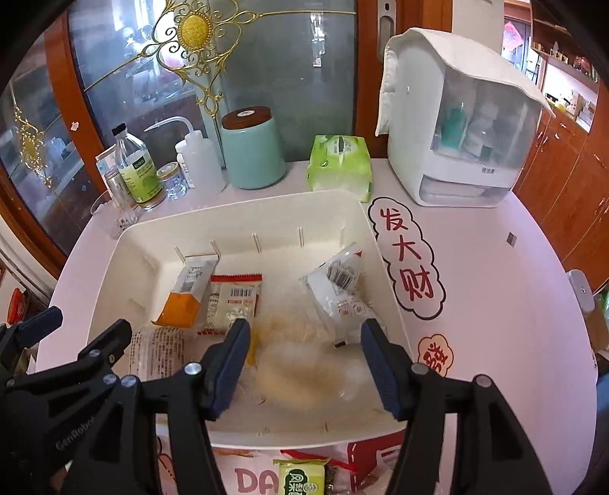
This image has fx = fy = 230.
**which one closer to camera, the point at (400,119) or the point at (401,172)?**
The point at (400,119).

**Camera-to-point at (433,216) range (centimetres)? Roughly is fine.**
34 centimeters.

**depth from camera for the point at (223,128)
Measure in centimetres. Roughly is fine.**
32 centimeters.

**Not the pixel distance, the real one: how far is the point at (481,290) from the point at (480,354) (centimetres)? Roughly is fine.**
9 centimeters.

**Say the depth of the point at (480,354). Measure in centimetres. Roughly is fine.**
21 centimeters.

**How far off is the point at (241,359) from whoever took this picture (centimetres)? Roughly is fine.**
9 centimeters.

